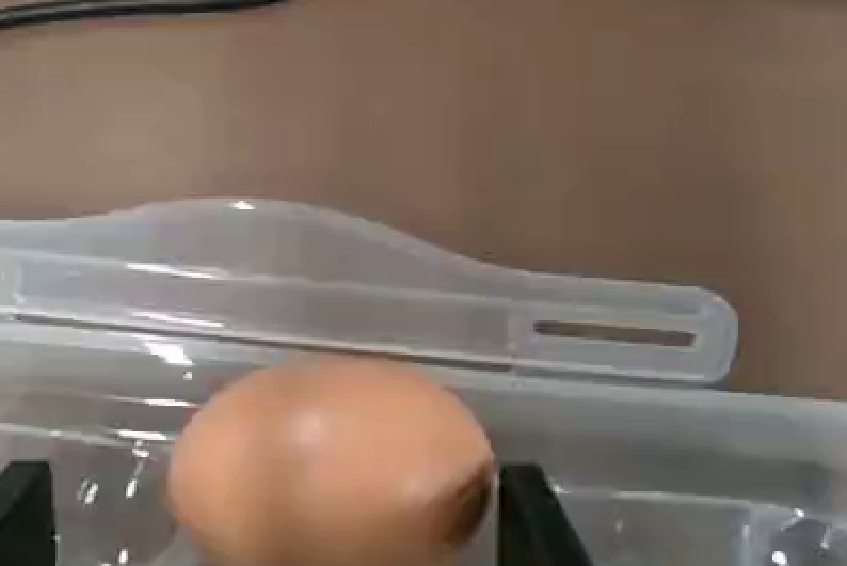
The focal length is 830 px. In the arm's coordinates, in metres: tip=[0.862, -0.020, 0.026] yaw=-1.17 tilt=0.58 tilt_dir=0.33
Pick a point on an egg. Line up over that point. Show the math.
Egg: pixel (329, 479)
Where the gripper would land: (279, 481)
Error right in the image ≈ 0.010 m
Error up in the image ≈ -0.003 m
Image right, in the arm's axes = (cos(yaw), sin(yaw)) = (cos(-1.17), sin(-1.17)) = (0.390, -0.921)
Image up, in the arm's axes = (-sin(yaw), cos(yaw)) = (0.921, 0.390)
Move = error right × image right + error up × image up = 0.010 × (0.390, -0.921) + (-0.003) × (0.921, 0.390) = (0.001, -0.010) m
New position = tip + move = (0.862, -0.020) + (0.001, -0.010) = (0.863, -0.030) m
Length of the move = √(0.001² + (-0.010)²) = 0.010 m
Lined up before moving (within 0.02 m)? 0.010 < 0.02, so yes
